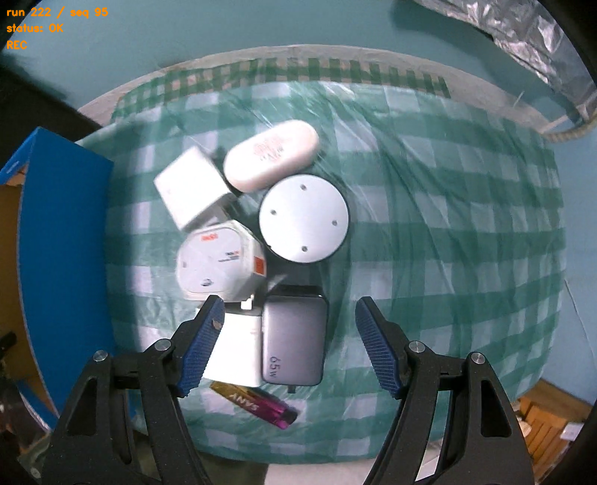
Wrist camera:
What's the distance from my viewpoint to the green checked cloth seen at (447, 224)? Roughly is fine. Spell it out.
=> six inches
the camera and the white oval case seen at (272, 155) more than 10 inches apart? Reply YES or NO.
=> NO
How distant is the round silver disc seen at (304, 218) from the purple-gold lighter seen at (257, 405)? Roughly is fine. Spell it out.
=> six inches
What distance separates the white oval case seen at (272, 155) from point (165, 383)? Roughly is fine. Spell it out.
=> six inches
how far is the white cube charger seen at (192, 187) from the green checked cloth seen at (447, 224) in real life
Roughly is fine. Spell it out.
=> eight inches
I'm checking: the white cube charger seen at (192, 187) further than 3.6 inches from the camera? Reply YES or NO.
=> YES
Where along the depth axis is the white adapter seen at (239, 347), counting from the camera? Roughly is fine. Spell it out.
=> six inches
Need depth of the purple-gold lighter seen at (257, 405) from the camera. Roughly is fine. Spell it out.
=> six inches
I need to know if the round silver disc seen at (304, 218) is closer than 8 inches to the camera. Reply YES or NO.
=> YES
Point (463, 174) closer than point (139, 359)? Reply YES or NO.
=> NO
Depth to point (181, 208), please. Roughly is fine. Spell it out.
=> six inches
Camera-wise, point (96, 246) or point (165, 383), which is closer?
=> point (165, 383)
